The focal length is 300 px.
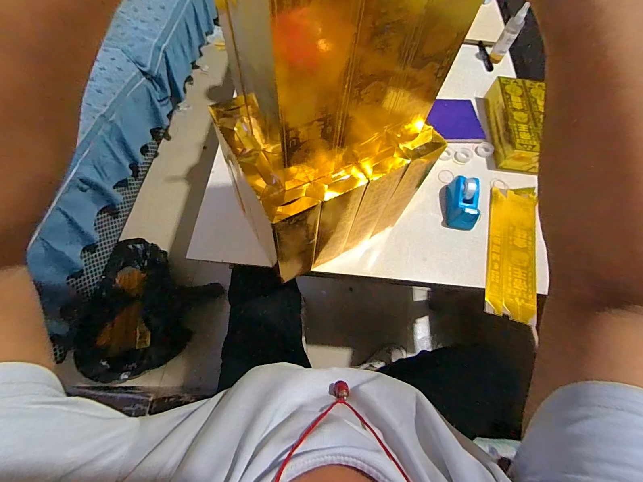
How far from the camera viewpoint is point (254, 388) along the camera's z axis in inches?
10.90

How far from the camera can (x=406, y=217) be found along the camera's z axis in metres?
0.664

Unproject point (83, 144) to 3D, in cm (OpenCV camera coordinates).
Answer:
(-65.9, -26.8, 82.5)

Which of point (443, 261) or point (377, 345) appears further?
point (377, 345)

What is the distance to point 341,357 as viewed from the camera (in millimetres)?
1025

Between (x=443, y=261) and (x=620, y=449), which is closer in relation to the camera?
(x=620, y=449)

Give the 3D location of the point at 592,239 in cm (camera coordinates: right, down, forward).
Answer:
(19.9, -0.1, 21.9)

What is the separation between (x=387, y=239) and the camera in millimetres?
643

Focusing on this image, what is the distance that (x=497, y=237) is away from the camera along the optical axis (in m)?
0.654

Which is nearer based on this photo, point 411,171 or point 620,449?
point 620,449

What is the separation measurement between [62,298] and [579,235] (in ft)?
3.693

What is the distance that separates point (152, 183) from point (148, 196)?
60mm

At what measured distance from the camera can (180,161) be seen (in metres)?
1.309

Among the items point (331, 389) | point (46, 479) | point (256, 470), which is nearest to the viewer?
point (46, 479)

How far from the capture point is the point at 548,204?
23.8 cm

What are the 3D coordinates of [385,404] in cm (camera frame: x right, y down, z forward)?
(6.2, 15.8, 28.7)

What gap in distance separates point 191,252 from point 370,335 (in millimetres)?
714

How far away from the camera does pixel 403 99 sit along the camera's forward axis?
326 millimetres

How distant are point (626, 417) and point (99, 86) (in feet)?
3.982

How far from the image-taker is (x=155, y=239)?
1.203 m

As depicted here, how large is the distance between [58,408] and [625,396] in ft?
1.085

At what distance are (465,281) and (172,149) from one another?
1.289 metres

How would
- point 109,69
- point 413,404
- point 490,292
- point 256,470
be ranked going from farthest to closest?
point 109,69 > point 490,292 > point 413,404 > point 256,470
